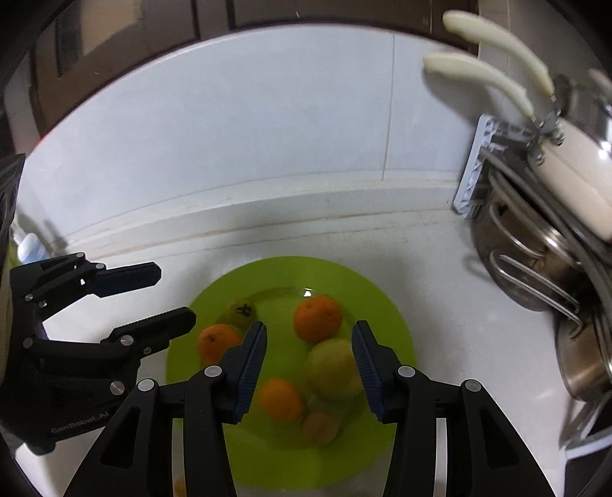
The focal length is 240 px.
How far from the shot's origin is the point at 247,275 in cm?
23.6

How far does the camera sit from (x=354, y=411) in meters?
0.156

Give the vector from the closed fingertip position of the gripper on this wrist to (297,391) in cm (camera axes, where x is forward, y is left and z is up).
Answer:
(2.4, 1.0, -5.7)

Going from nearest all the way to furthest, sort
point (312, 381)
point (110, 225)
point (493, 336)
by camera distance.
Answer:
point (312, 381) → point (493, 336) → point (110, 225)

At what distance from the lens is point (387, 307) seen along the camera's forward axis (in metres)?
0.203

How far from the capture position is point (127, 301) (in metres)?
0.241

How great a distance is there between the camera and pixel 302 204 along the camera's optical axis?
293mm

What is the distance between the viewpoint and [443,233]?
0.289m

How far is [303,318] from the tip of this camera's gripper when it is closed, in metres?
0.054

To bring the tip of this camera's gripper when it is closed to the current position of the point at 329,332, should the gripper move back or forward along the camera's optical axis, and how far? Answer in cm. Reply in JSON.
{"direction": "forward", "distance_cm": 4.8}

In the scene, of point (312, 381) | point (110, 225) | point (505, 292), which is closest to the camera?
point (312, 381)

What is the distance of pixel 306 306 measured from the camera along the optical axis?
0.617 feet

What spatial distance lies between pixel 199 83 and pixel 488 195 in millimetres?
356

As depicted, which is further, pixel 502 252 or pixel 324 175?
pixel 324 175

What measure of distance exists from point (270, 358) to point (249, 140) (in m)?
0.227

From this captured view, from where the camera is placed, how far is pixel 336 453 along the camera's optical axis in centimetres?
13.0

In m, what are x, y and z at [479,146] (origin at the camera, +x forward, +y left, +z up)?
(0.212, -0.212, 0.146)

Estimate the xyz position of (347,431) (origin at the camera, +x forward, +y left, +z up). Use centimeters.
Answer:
(14.4, -2.8, -12.8)

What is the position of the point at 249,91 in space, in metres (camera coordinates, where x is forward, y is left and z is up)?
(0.190, 0.061, 0.175)

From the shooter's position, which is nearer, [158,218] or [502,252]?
[502,252]

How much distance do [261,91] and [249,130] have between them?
48 mm

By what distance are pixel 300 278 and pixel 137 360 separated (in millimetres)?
172

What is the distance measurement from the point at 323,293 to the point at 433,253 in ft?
0.498

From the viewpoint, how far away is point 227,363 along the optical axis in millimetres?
84

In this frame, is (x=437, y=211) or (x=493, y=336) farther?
(x=437, y=211)

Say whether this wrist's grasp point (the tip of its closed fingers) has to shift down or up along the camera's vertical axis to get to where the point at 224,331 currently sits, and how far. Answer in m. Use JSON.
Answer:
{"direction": "down", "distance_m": 0.020}

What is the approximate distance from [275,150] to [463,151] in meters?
0.263
